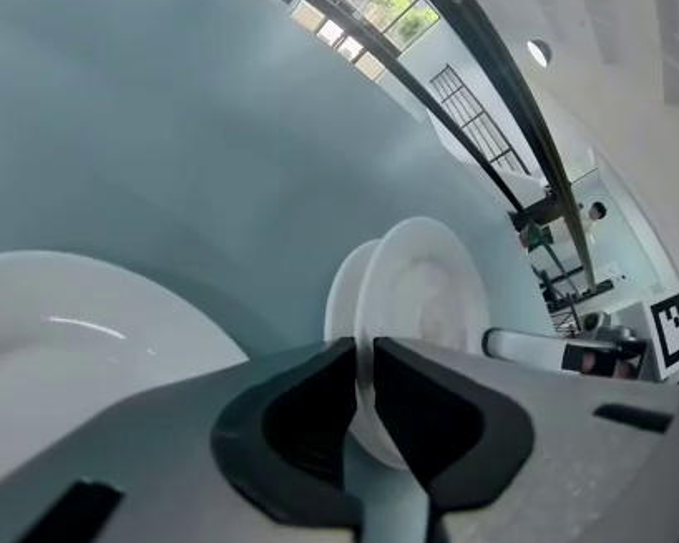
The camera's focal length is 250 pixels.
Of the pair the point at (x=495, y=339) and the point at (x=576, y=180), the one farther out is the point at (x=576, y=180).
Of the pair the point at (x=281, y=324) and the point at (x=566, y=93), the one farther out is the point at (x=566, y=93).
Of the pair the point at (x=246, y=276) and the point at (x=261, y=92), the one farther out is the point at (x=261, y=92).
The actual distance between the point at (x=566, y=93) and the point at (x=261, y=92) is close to 5943 millimetres.
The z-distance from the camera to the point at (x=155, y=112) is 106 millimetres.
